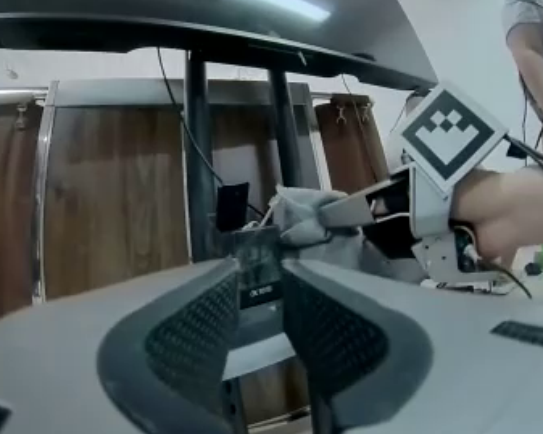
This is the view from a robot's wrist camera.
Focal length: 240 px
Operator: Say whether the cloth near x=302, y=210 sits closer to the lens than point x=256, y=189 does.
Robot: yep
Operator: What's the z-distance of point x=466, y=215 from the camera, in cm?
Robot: roughly 16.0 cm
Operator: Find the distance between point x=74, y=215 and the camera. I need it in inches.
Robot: roughly 20.6 in
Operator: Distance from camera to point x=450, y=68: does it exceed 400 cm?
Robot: nope
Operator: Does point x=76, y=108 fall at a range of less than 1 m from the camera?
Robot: yep
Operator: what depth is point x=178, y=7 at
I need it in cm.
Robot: roughly 29.2 cm
